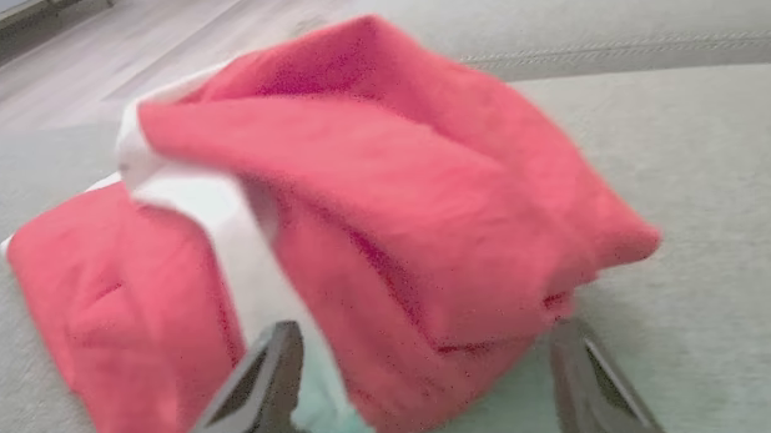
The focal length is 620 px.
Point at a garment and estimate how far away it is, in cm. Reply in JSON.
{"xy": [366, 228], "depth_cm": 13.6}
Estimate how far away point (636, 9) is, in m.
0.515
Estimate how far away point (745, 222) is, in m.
0.212
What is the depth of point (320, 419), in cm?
15.0
